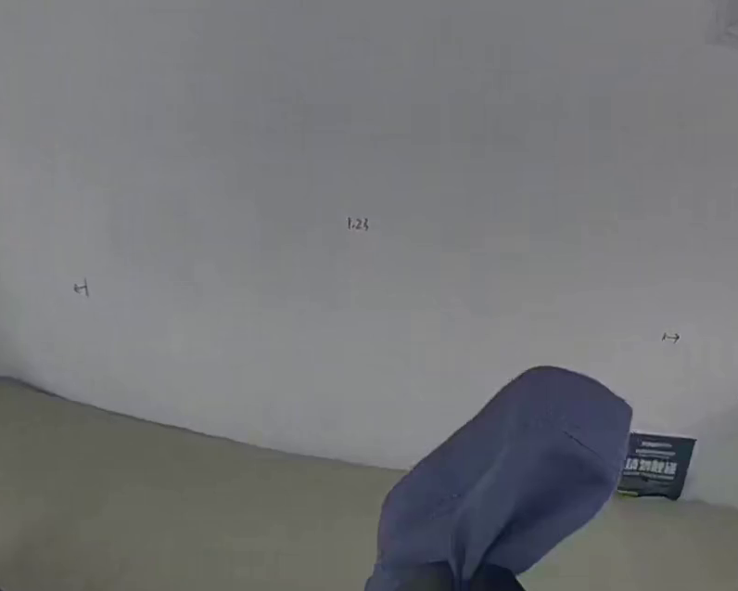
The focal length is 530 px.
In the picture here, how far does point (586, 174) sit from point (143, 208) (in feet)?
2.779

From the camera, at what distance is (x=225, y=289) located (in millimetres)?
1022

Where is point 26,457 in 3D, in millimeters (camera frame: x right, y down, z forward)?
(-709, 301, 906)

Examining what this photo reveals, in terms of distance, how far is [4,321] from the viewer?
1.197 metres

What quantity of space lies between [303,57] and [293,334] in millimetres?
510

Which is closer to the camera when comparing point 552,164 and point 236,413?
point 552,164

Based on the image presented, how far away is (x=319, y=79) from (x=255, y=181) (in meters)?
0.216

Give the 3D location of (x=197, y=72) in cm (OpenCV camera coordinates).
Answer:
(-33.7, -41.9, 92.7)

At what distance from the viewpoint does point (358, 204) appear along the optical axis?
3.034ft

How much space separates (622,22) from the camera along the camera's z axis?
29.33 inches

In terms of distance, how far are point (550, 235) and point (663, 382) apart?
36.4cm

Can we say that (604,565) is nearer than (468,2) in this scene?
Yes

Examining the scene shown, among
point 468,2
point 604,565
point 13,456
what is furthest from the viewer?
point 13,456

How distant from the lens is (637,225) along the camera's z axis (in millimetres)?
825

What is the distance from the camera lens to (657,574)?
0.688 meters

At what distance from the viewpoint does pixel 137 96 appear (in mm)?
964

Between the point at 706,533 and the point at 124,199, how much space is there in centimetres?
132.6

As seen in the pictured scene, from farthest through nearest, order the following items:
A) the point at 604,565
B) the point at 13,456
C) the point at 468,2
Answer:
the point at 13,456 → the point at 468,2 → the point at 604,565

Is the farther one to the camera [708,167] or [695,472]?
[695,472]

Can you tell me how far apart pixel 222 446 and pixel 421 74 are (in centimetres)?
80.2

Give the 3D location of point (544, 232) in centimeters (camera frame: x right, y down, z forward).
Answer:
(29.8, -11.2, 86.5)

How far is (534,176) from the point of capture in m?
0.847

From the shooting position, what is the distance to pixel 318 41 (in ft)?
2.843
